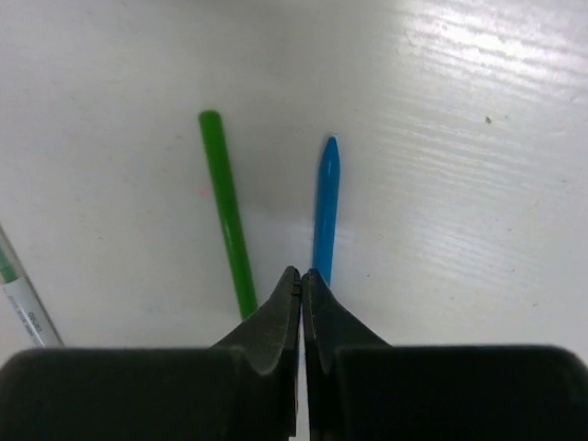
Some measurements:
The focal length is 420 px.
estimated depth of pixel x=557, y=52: 0.134 m.
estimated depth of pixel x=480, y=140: 0.149 m.
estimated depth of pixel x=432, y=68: 0.142 m.
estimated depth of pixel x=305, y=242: 0.177 m.
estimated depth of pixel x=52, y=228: 0.191 m.
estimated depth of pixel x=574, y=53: 0.134 m.
